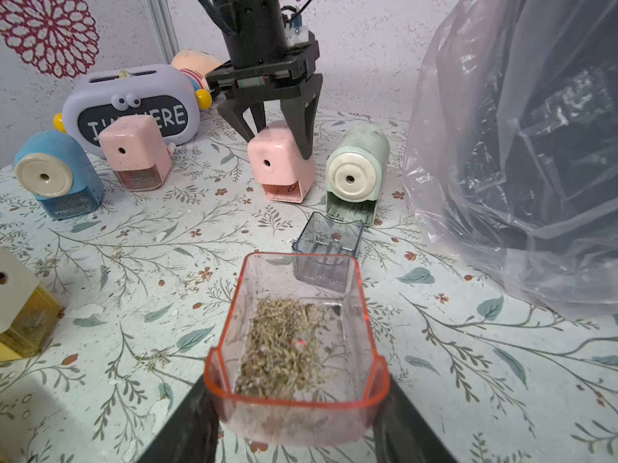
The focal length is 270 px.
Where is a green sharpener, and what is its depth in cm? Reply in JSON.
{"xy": [356, 163], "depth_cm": 25.4}
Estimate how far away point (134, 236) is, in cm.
31.9
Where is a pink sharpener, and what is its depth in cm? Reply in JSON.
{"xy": [284, 173], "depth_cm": 30.7}
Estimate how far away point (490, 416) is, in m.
0.176
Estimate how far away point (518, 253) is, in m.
0.206
